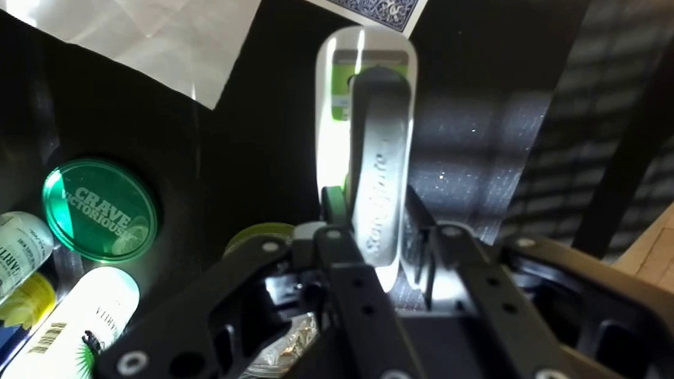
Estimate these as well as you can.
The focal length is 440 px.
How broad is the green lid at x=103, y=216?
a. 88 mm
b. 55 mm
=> a.
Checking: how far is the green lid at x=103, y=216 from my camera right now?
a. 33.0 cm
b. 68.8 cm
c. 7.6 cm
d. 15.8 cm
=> a.
